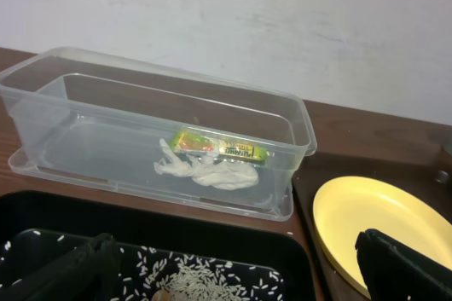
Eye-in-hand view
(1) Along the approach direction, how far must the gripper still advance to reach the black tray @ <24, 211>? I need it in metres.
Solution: 0.116 m
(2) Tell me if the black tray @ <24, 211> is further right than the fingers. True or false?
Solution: false
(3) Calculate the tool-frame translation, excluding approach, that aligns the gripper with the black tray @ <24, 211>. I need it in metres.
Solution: 0.182 m to the left; 0.081 m down
